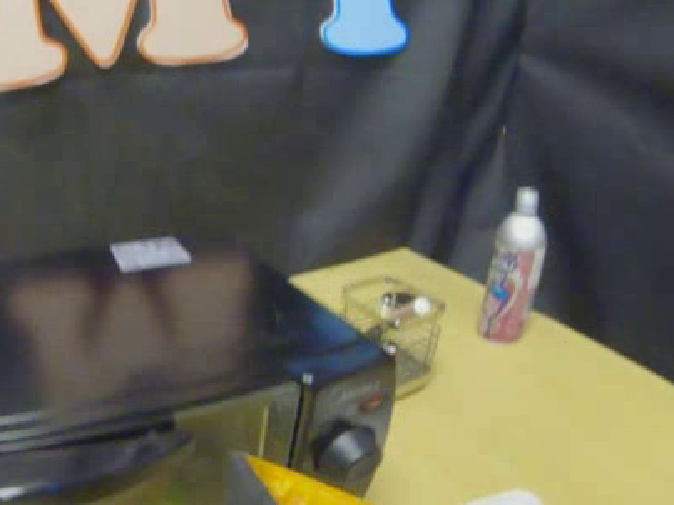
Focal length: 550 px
Going straight from the small pale sticker located at (151, 255) to the toaster oven located at (56, 378) covers 0.17 m.
Looking through the camera, the round black knob located at (348, 448) is about 0.25 m away.
In this image, the small pale sticker located at (151, 255) is behind the dark handle bar located at (64, 462) by roughly 0.20 m.
The distance separating the upright bottle located at (512, 270) and the round black knob located at (348, 448) is roughly 0.45 m.
